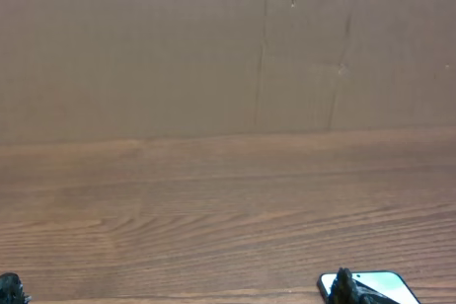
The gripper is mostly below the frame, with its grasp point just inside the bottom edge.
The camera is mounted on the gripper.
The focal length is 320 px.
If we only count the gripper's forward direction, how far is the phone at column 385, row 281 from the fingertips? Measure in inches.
5.9 in
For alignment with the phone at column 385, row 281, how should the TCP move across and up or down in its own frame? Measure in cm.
right by 18.8 cm and down by 14.0 cm
